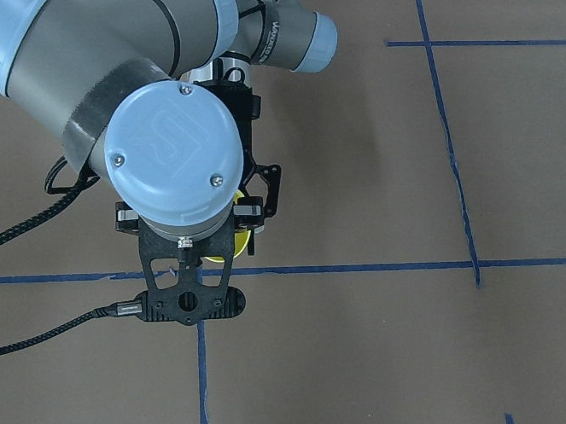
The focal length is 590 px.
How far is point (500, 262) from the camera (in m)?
0.860
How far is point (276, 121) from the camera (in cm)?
94.4
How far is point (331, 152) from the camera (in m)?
0.923
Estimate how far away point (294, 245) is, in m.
0.856
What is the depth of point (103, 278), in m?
0.821
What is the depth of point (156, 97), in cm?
31.7
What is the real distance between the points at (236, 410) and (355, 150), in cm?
43.0
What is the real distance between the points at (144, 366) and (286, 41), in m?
0.455
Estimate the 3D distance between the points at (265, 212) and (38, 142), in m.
0.430
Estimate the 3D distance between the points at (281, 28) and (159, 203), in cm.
45.1
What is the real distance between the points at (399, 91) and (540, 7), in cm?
34.2
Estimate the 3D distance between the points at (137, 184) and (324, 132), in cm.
66.3
